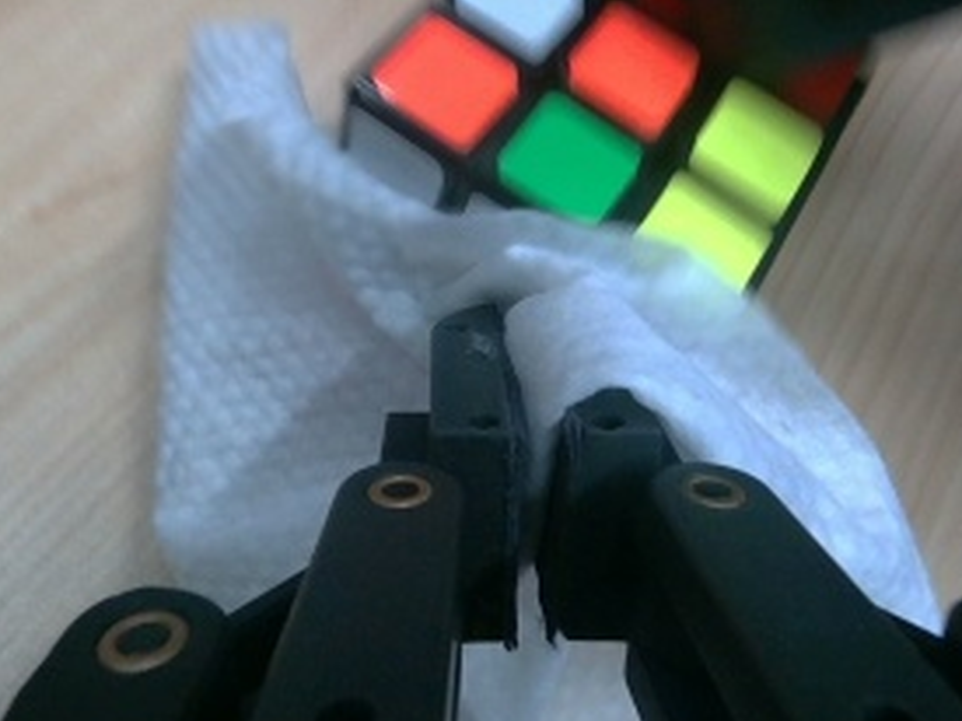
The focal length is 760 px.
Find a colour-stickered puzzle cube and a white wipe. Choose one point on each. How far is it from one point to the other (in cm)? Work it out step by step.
Colour-stickered puzzle cube: pixel (540, 99), depth ≈ 9.7 cm
White wipe: pixel (320, 267), depth ≈ 12.0 cm
Difference in the image plane ≈ 3.7 cm
Depth difference = 12.0 − 9.7 = 2.3 cm
Total distance = √(difference in the image plane² + depth difference²) = √(3.7² + 2.3²) = 4.4 cm
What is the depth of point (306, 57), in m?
0.163
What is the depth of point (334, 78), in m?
0.162
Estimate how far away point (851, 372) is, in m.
0.155
